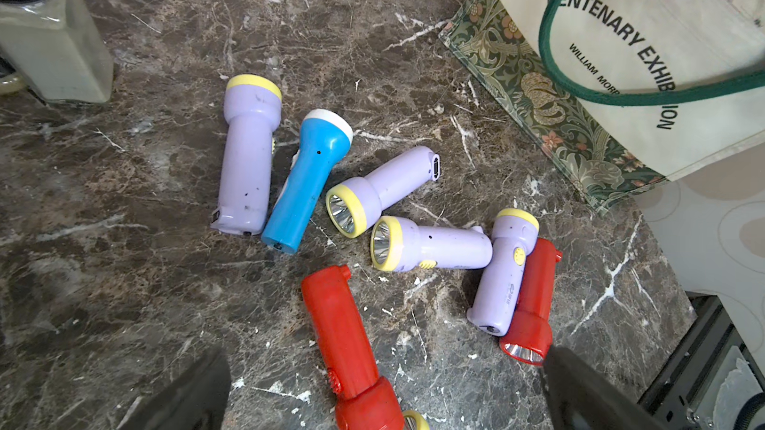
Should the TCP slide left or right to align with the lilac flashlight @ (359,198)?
I'm going with left.

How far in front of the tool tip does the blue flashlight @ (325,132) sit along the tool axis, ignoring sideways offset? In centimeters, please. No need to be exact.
20 cm.

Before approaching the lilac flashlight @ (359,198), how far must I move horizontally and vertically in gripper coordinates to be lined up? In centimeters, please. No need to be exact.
Shift 2 cm left and 4 cm down.

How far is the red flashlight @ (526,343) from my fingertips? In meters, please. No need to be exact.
Approximately 0.25 m.

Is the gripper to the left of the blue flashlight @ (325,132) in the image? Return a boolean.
false

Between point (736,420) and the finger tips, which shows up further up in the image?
The finger tips are further up in the image.

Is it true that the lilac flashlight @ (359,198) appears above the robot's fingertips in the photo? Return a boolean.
True.

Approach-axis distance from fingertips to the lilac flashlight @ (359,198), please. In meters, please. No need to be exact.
The lilac flashlight @ (359,198) is 0.17 m ahead.

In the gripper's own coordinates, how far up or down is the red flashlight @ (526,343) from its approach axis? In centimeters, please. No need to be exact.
Move 16 cm down.

